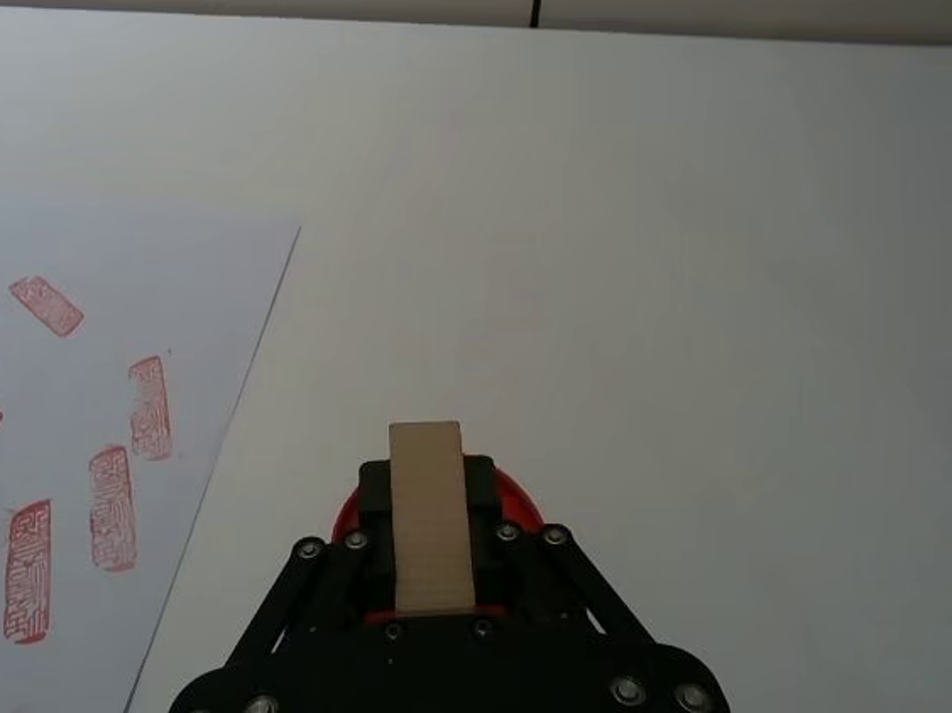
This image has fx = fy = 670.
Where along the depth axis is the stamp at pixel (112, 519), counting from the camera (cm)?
Around 20.6 cm.
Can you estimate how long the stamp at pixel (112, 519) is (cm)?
It's 4.1 cm long.
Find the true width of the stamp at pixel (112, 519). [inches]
It measures about 0.5 in.
